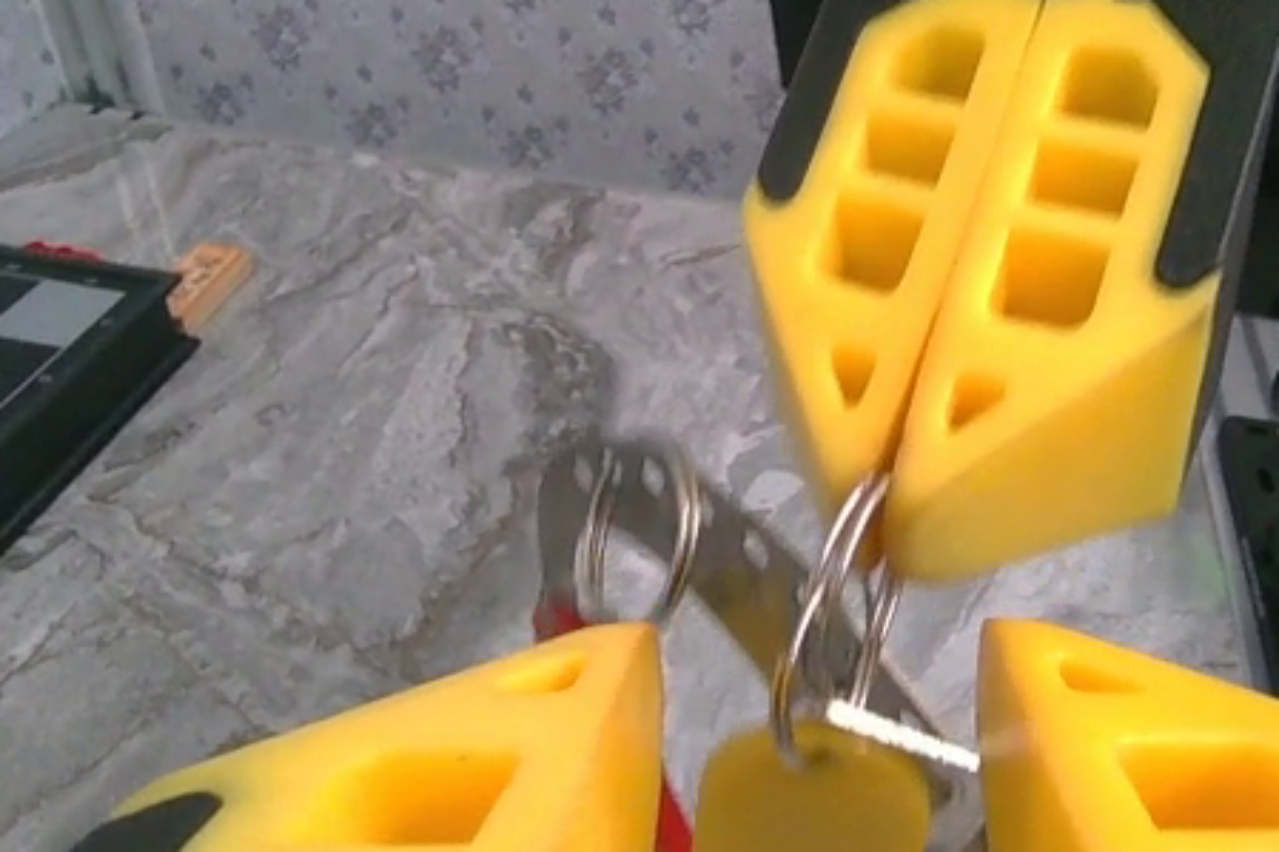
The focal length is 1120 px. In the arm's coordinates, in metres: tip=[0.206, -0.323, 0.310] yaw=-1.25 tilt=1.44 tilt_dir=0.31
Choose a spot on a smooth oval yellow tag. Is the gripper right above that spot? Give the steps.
Smooth oval yellow tag: at (807, 850)
Going straight down, the gripper lands at: (804, 798)
Gap right in the picture: about 0.001 m
Gap up in the picture: about 0.001 m
Picture right, in the arm's axes = (cos(yaw), sin(yaw)) = (cos(-1.25), sin(-1.25)) = (0.315, -0.949)
Picture up, in the arm's axes = (-sin(yaw), cos(yaw)) = (0.949, 0.315)
Move = gap right * picture right + gap up * picture up = 0.001 * (0.315, -0.949) + 0.001 * (0.949, 0.315) = (0.001, -0.001) m
Target = tip + move = (0.206, -0.323) + (0.001, -0.001) = (0.207, -0.324) m
Length of the move = sqrt(0.001^2 + (-0.001)^2) = 0.001 m
Lined up (within 0.02 m)? 0.001 < 0.02, so yes
